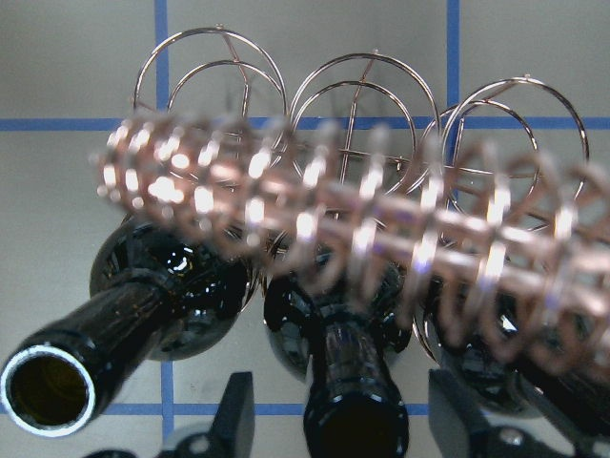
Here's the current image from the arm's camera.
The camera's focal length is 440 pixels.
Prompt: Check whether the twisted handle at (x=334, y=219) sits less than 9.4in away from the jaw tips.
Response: Yes.

